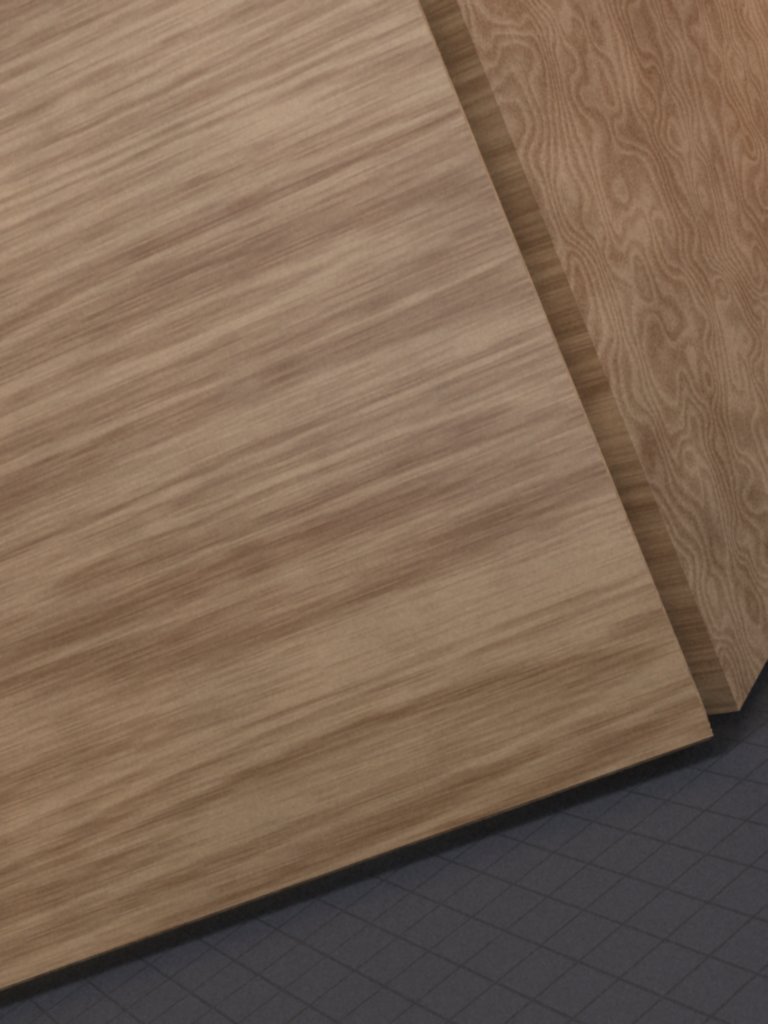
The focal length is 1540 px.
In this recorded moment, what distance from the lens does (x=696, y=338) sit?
0.31m

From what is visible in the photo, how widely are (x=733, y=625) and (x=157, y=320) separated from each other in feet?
0.40

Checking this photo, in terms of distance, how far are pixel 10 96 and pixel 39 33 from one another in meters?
0.01

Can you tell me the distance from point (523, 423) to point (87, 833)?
113 mm

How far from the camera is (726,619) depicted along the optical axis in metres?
0.29

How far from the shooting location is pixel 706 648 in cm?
28.5

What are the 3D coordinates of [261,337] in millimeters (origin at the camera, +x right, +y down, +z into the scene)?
(-21, -29, 260)

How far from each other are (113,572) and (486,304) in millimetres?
81

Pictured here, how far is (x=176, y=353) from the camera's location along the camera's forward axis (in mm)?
262

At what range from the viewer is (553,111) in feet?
0.90

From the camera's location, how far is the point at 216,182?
0.25 metres

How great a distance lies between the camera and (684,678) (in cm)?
27.3

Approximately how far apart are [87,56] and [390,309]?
0.06 metres

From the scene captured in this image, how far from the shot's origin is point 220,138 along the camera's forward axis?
0.823ft

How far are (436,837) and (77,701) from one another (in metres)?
0.07

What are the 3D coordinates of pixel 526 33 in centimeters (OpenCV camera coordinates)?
(2.5, -8.5, 27.2)

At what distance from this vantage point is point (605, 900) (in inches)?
9.79

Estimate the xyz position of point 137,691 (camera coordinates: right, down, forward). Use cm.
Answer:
(-4.5, 3.3, 28.0)

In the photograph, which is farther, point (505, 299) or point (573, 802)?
point (573, 802)
